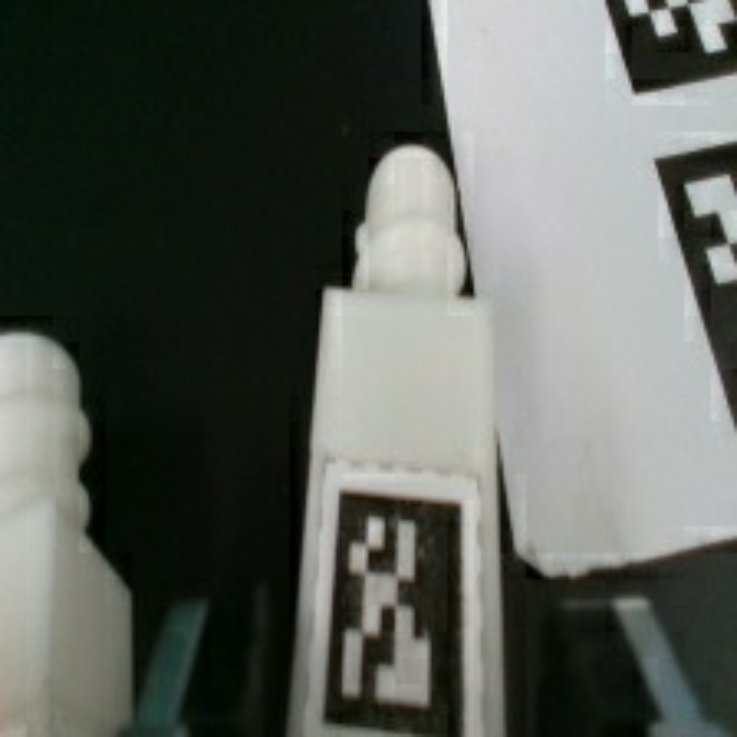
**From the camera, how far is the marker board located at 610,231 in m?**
0.136 m

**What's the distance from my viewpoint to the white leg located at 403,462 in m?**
0.088 m

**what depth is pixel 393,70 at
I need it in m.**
0.159 m

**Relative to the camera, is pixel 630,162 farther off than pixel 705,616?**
yes

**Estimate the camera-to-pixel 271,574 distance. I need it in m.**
0.113 m

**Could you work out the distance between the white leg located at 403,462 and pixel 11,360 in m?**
0.083 m

